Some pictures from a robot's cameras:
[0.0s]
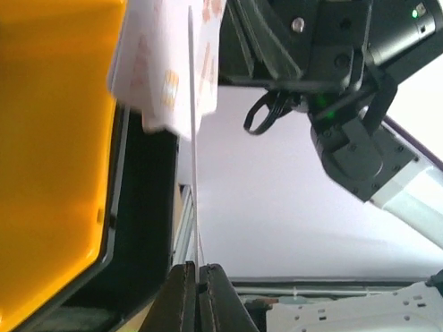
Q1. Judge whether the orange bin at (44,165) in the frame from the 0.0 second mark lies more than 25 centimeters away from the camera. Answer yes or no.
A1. no

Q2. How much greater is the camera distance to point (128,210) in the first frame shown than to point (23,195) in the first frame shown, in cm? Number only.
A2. 12.0

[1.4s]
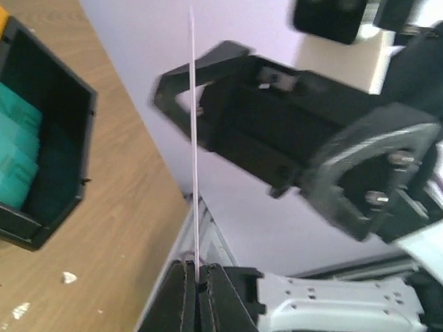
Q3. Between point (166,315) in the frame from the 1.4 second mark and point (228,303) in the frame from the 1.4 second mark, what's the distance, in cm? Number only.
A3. 1.2

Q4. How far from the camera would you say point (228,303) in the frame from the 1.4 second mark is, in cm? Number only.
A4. 7.0

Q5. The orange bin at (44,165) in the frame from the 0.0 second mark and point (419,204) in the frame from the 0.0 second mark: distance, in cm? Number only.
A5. 28.6

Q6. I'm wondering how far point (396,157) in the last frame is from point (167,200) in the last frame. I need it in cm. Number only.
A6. 51.5

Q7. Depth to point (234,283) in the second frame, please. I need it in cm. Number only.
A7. 45.7

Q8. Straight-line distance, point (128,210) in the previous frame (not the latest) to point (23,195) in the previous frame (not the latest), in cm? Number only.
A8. 12.2

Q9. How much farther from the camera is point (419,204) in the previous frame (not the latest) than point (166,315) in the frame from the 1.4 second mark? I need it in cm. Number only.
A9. 23.5

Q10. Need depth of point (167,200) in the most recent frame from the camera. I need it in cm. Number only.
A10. 64.0

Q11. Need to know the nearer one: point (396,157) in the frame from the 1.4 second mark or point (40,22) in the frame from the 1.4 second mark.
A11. point (396,157) in the frame from the 1.4 second mark

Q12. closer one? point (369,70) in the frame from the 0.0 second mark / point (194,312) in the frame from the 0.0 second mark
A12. point (194,312) in the frame from the 0.0 second mark

